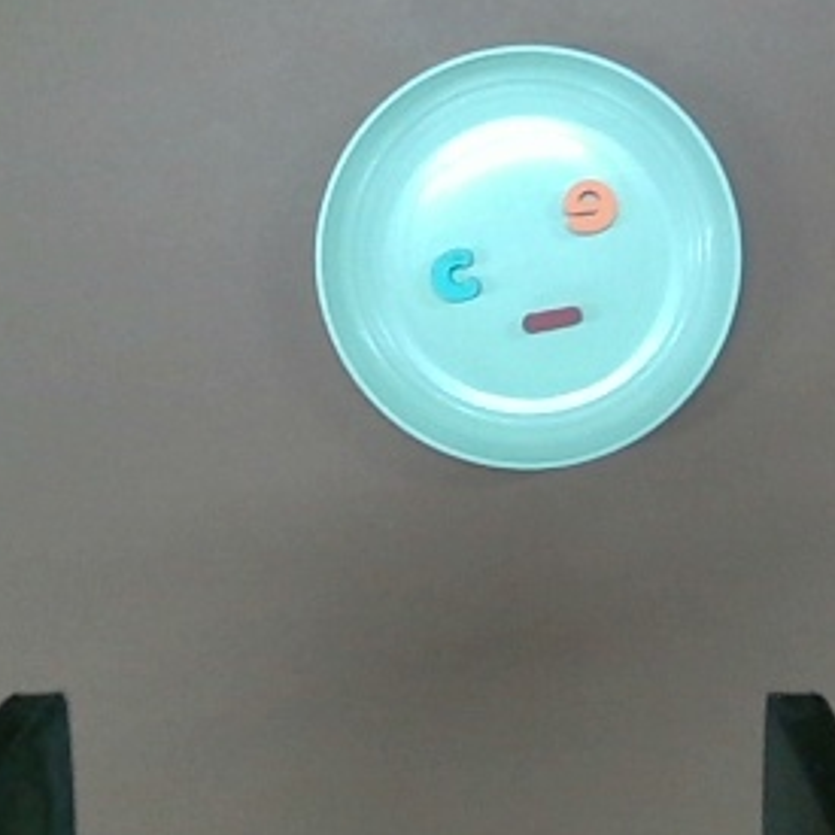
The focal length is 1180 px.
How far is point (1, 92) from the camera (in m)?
0.569
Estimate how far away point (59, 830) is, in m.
0.147
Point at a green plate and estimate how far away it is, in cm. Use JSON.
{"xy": [529, 232], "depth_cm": 56.6}
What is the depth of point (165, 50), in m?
0.567
